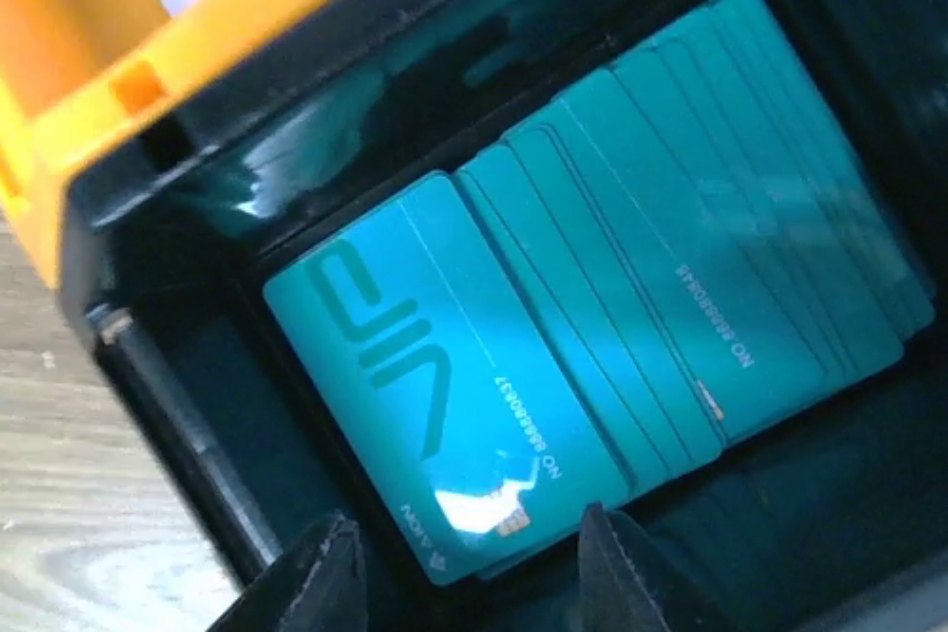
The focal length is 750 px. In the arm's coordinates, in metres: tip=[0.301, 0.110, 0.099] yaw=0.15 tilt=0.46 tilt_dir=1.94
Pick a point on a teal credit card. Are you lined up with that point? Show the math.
Teal credit card: at (420, 348)
Spot straight below the gripper: (507, 436)
Error right in the picture: about -0.020 m
Error up in the picture: about 0.020 m
Picture right, in the arm's axes = (cos(yaw), sin(yaw)) = (cos(0.15), sin(0.15)) = (0.989, 0.149)
Picture up, in the arm's axes = (-sin(yaw), cos(yaw)) = (-0.149, 0.989)
Move = error right * picture right + error up * picture up = -0.020 * (0.989, 0.149) + 0.020 * (-0.149, 0.989) = (-0.023, 0.017) m
Target = tip + move = (0.301, 0.110) + (-0.023, 0.017) = (0.278, 0.127) m
Distance to move = sqrt((-0.023)^2 + 0.017^2) = 0.029 m
Lined up (within 0.02 m)? 0.029 >= 0.02, so no
